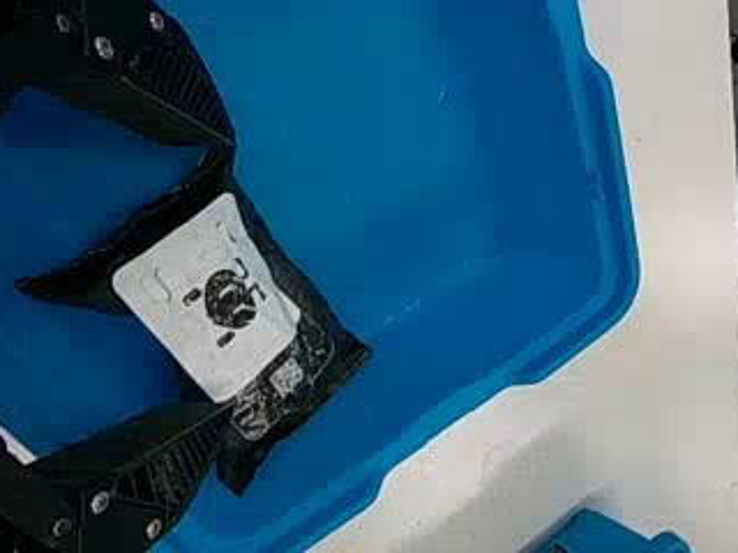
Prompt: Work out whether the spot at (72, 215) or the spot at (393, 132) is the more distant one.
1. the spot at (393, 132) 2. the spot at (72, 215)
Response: 1

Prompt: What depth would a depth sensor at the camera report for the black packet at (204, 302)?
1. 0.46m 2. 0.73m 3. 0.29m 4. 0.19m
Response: 4

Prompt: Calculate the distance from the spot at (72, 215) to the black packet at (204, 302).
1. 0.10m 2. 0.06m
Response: 2

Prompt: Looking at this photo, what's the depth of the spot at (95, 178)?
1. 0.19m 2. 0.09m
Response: 1

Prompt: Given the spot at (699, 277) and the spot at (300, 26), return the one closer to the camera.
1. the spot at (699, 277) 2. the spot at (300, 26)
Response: 2

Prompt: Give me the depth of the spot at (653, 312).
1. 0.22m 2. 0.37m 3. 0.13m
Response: 2

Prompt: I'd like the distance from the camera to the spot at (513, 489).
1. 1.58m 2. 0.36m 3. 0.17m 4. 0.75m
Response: 2

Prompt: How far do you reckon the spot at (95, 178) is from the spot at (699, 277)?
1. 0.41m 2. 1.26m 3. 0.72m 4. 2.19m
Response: 1

